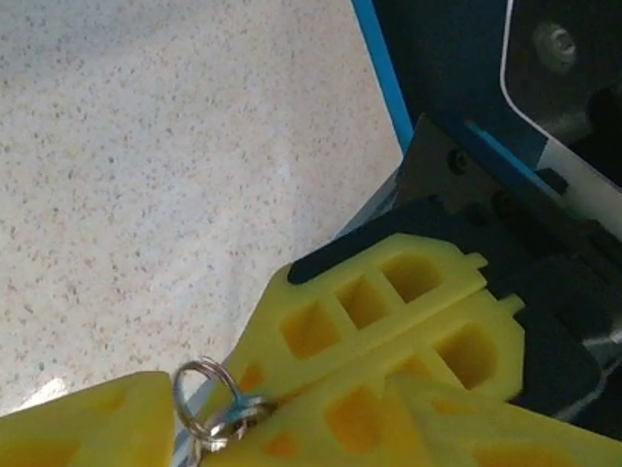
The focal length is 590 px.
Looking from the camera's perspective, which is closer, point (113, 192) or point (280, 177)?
point (113, 192)

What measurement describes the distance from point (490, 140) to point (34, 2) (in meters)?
0.265

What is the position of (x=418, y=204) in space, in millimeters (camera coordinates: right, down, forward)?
(24, -7, 134)

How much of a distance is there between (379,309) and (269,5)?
404 mm

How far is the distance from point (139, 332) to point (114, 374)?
0.027 m

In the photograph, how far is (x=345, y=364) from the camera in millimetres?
112

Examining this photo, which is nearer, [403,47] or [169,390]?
[169,390]

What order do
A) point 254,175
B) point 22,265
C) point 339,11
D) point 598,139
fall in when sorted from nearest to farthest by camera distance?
point 598,139
point 22,265
point 254,175
point 339,11

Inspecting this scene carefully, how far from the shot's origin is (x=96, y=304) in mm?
322

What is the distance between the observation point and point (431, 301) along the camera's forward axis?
0.117 m

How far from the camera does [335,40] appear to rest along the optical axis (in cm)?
54.3

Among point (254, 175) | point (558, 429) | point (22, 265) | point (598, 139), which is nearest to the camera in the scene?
point (558, 429)

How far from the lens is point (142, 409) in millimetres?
77

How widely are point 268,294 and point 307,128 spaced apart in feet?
1.278

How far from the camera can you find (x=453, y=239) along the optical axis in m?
0.129

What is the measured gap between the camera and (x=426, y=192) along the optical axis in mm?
157

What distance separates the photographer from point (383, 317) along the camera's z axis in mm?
117

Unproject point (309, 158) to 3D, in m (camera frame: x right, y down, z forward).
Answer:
(-0.002, -0.063, 0.495)

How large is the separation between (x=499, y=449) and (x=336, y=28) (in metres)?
0.521

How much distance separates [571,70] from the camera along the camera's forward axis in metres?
0.105

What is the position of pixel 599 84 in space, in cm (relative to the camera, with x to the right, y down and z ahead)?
(4.9, -2.5, 10.2)

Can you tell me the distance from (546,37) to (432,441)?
7.4cm

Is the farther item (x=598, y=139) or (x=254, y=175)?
(x=254, y=175)
